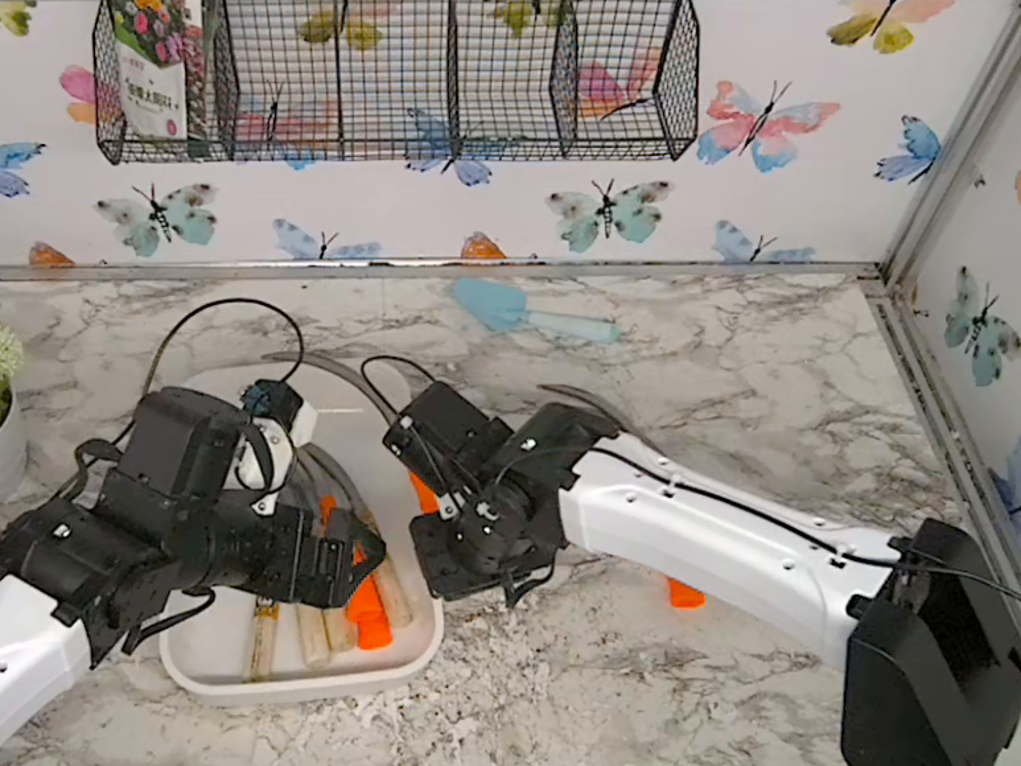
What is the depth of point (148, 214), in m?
1.22
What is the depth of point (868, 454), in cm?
106.5
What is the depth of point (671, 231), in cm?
123.9
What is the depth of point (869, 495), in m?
1.03
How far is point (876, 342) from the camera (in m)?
1.17
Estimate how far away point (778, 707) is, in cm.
89.3
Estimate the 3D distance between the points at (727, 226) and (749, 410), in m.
0.26
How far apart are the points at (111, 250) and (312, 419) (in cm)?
63.4
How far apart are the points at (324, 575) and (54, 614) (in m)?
0.21
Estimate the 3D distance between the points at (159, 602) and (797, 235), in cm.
98.0
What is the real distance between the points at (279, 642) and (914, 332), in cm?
87.8
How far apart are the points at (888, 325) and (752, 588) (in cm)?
82.4
